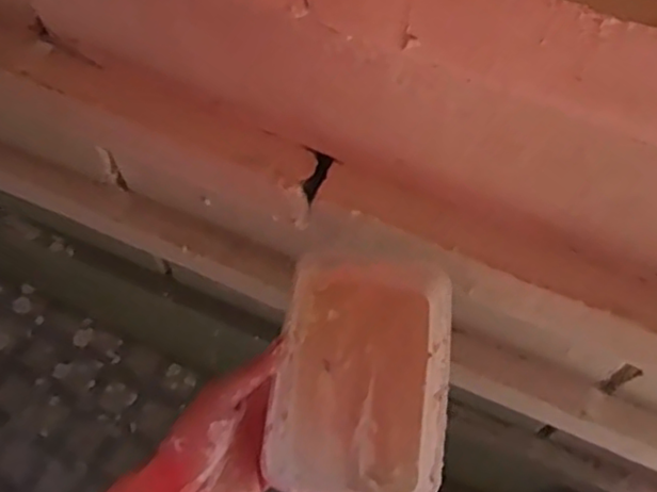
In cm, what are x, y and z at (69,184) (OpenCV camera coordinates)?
(-32.3, -7.8, 90.0)

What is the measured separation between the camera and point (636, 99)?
33.8 centimetres

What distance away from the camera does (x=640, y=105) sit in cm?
34.0

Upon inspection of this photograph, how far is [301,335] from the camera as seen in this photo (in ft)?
1.667

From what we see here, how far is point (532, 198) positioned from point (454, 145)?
69mm

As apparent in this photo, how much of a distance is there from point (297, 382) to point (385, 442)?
7.4 centimetres

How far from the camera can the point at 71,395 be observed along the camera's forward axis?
157.0 centimetres

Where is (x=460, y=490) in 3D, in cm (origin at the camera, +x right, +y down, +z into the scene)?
(28.5, 52.4, 153.0)

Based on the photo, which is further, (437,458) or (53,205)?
(53,205)

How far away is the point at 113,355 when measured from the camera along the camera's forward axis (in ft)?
5.265

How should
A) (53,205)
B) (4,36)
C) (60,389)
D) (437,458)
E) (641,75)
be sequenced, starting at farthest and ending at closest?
1. (60,389)
2. (53,205)
3. (4,36)
4. (437,458)
5. (641,75)

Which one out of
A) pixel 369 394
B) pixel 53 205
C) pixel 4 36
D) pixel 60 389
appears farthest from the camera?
pixel 60 389

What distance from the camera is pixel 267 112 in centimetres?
58.9

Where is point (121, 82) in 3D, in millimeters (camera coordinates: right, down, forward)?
(-185, -147, 633)

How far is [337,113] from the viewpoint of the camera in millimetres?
537

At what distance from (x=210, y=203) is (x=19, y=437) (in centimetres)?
98.3

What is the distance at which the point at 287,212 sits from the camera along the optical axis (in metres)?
0.627

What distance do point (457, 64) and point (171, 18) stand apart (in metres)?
0.259

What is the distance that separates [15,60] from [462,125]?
41.8 centimetres

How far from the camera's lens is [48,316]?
1.635 metres

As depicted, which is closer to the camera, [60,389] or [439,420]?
[439,420]

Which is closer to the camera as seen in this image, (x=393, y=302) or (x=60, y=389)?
(x=393, y=302)

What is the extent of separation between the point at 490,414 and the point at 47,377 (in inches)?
39.70
